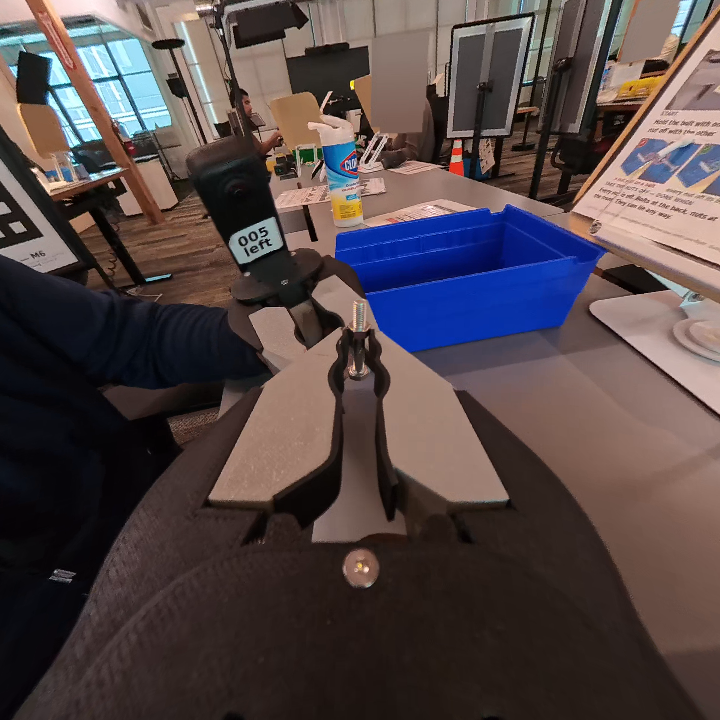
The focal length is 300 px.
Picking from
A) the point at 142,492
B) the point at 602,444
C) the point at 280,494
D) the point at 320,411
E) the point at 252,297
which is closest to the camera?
the point at 280,494

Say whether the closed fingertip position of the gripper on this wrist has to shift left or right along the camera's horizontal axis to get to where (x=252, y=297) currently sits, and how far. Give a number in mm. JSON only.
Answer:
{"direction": "left", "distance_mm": 75}

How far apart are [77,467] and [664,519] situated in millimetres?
504

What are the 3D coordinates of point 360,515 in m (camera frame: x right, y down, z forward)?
(0.000, 0.127, 0.247)

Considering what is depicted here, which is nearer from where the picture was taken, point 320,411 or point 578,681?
point 578,681

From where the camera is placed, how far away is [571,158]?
93.36 inches

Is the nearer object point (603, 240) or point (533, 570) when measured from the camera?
point (533, 570)

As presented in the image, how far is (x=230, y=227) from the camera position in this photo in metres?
0.21

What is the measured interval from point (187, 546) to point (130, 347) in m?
0.41

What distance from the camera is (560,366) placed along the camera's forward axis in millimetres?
341

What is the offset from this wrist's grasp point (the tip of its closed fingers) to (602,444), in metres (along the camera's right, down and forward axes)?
(0.214, 0.089, 0.113)

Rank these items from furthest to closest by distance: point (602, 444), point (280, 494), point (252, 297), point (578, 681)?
point (602, 444) → point (252, 297) → point (280, 494) → point (578, 681)

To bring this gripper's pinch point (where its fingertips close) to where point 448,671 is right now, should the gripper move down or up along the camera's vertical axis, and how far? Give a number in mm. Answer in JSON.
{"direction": "down", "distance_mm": 55}

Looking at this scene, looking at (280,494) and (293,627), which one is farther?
(280,494)

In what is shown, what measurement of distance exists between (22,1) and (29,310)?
6.42 metres

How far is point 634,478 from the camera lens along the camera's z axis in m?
0.24

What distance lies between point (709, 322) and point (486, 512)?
1.574ft

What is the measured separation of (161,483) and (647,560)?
291 mm

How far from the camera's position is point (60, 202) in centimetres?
174.0

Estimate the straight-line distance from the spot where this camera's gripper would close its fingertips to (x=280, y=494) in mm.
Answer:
99

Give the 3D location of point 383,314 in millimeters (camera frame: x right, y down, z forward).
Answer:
(26, -50, 336)

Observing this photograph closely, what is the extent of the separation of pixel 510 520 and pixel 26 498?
0.38m

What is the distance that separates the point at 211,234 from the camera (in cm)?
374.3

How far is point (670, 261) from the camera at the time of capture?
0.840 feet

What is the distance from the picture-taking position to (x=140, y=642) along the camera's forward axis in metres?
0.04

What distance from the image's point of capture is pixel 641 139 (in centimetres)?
31.5

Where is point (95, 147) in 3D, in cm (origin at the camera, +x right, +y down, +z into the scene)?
(-376.7, -302.4, 430.7)
